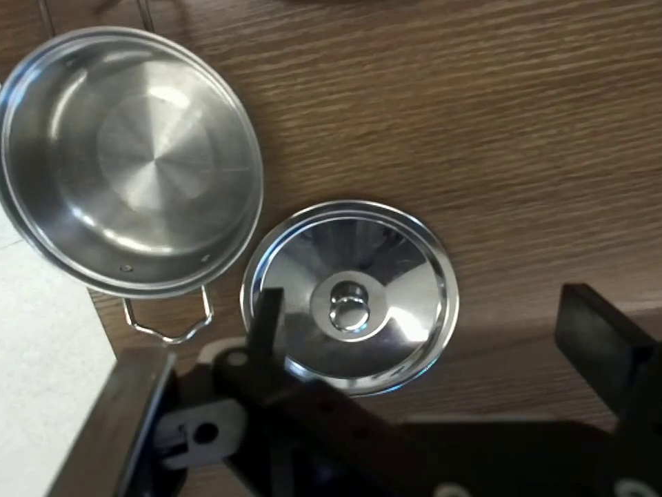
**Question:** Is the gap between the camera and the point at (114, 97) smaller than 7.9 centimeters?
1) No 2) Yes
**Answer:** 1

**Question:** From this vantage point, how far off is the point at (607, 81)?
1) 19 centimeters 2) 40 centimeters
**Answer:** 1

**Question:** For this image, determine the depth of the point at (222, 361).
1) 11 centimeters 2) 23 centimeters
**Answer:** 1

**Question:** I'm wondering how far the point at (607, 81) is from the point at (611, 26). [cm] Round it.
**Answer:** 2 centimeters

